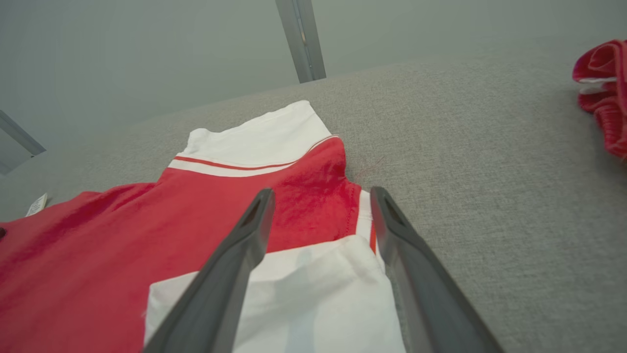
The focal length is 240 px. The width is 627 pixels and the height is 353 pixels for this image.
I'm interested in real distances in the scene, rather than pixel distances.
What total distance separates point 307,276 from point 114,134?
1.385 ft

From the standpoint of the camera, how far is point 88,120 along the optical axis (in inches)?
29.66

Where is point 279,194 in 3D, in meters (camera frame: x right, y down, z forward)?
(-0.021, 0.013, 0.158)

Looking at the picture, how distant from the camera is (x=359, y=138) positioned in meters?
0.213

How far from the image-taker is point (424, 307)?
61mm

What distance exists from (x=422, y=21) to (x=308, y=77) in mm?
296

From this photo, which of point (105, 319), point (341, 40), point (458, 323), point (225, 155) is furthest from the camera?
point (341, 40)

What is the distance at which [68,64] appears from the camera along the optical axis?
0.628 meters

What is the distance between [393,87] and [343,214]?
0.188 m

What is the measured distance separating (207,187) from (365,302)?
0.146 metres

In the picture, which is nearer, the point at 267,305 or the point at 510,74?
the point at 267,305

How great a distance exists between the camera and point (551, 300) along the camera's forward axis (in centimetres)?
10.7

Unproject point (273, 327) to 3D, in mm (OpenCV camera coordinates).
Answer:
(-20, 75, 119)

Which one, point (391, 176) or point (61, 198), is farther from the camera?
point (61, 198)

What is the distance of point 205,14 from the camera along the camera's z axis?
549 mm

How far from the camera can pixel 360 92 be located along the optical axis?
278mm

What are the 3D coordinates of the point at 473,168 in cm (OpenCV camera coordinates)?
(11.0, -0.5, 16.4)

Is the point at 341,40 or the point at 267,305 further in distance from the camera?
the point at 341,40

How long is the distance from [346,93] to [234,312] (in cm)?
26.6

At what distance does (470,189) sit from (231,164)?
7.20 inches

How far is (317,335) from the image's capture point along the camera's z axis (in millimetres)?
113

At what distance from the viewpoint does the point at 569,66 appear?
0.761 ft

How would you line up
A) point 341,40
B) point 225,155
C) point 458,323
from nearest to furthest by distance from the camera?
point 458,323 < point 225,155 < point 341,40
